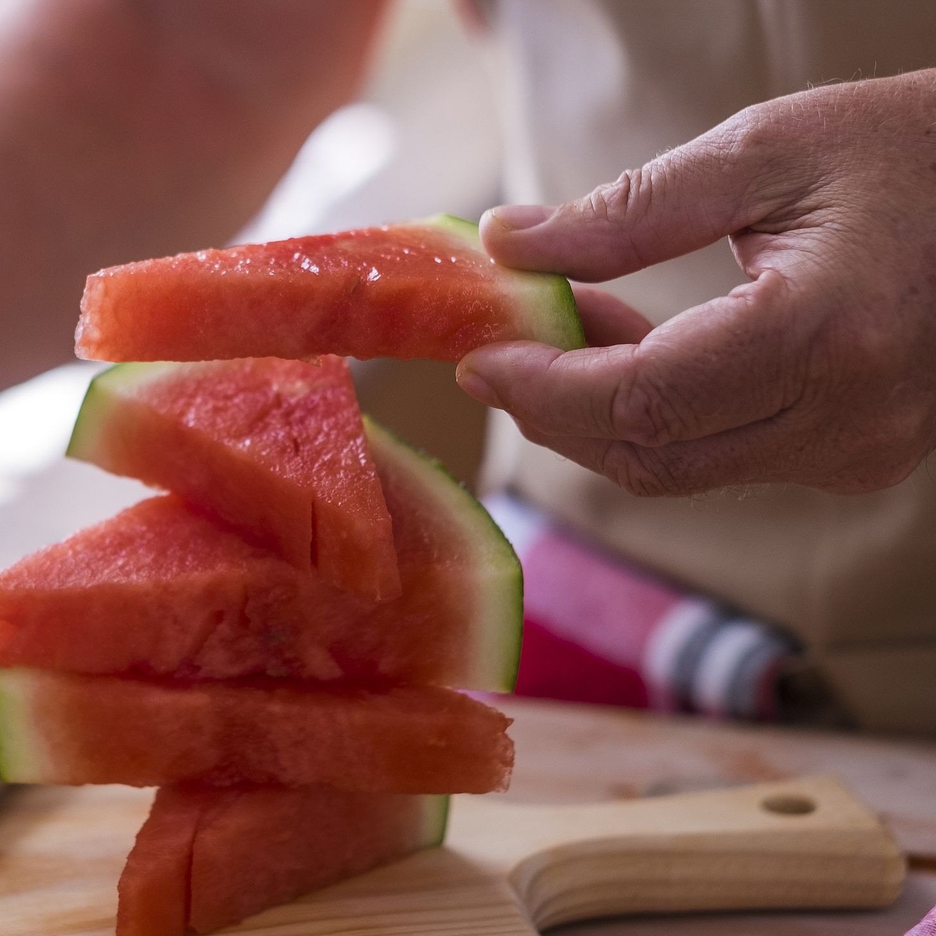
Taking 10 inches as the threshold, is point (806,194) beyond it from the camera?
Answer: Yep
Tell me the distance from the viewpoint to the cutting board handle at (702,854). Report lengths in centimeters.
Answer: Somewhere near 58.9 centimeters.
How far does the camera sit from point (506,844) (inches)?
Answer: I'd say 23.3 inches.
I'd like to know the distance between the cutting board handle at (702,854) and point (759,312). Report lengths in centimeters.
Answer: Somewhere around 16.2 centimeters.
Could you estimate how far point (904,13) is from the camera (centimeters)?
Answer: Point (904,13) sits about 65.4 centimeters away.
